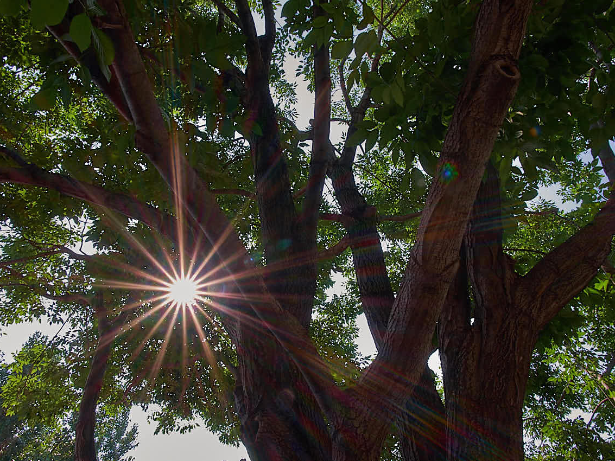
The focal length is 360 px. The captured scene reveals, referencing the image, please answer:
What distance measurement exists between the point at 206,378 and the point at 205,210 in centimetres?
588

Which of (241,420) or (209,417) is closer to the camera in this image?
(241,420)

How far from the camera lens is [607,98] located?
81.7 inches

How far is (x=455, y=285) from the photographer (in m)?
2.48

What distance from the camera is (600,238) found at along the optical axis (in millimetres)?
2233

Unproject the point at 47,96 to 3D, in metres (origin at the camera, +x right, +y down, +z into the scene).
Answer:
(-1.21, -0.62, 1.65)

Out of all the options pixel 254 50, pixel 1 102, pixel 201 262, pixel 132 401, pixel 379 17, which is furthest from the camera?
pixel 132 401

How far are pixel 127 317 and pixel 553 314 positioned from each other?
591 centimetres

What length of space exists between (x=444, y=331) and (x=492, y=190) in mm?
1022

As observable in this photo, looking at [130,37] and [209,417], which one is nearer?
[130,37]

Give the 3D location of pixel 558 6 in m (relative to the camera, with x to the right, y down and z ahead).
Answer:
(1.30, -1.16, 1.94)

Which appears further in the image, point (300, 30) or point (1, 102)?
point (1, 102)

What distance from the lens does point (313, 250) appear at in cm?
281

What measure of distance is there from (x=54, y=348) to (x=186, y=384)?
2668 mm

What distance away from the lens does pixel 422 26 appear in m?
2.07

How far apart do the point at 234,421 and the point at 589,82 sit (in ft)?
20.8

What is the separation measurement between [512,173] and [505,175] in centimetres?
109

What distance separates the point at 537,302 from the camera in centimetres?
213

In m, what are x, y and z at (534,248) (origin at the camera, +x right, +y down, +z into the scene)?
(3.69, 0.30, 6.05)

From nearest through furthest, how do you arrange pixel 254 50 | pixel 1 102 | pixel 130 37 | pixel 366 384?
pixel 130 37 < pixel 366 384 < pixel 254 50 < pixel 1 102

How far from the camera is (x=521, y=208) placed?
2.87 metres

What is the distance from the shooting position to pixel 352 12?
170 centimetres

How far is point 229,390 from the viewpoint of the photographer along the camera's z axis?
19.4 ft
